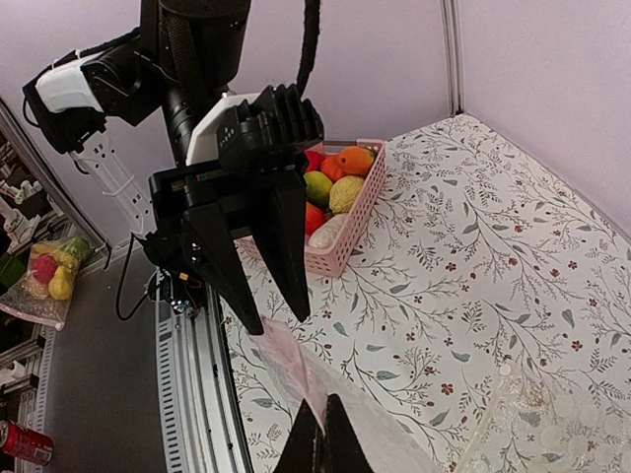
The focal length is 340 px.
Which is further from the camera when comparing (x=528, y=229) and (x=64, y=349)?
(x=64, y=349)

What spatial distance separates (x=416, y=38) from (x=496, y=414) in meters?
0.78

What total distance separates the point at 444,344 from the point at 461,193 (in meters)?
0.31

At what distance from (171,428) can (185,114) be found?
1.509ft

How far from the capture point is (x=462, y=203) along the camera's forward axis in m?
0.59

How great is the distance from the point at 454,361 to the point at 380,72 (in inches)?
25.41

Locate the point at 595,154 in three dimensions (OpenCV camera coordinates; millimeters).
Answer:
(515, -148, 459)

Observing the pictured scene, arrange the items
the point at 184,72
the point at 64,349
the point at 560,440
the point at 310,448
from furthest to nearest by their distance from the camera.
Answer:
1. the point at 64,349
2. the point at 560,440
3. the point at 184,72
4. the point at 310,448

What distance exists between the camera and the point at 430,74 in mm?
768

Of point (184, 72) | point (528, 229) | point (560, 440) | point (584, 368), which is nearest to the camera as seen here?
point (184, 72)

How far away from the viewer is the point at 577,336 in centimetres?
36.1

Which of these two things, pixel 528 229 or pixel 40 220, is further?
pixel 40 220

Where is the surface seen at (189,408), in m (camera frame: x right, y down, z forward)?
(-0.196, 0.268, 0.445)

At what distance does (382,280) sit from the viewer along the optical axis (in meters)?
0.53

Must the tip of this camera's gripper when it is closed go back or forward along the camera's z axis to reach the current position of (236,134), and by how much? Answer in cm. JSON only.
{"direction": "forward", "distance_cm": 3.3}

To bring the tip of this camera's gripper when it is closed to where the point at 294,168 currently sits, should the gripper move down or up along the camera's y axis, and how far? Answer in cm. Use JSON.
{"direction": "up", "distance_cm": 9.4}

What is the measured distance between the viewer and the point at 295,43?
626 millimetres

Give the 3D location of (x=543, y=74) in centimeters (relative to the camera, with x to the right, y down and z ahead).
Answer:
(44.4, -31.4, 50.2)

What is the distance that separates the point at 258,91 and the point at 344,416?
705 mm

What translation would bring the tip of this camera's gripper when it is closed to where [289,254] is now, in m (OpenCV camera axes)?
(-0.018, -0.040, 0.104)

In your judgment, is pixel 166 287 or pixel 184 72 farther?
pixel 166 287

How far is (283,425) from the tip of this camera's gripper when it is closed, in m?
0.37

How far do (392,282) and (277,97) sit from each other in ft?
1.43

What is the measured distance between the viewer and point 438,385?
15.25 inches

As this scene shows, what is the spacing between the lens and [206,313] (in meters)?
0.57

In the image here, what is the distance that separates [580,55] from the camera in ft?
1.30

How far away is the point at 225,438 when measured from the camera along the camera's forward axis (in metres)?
0.40
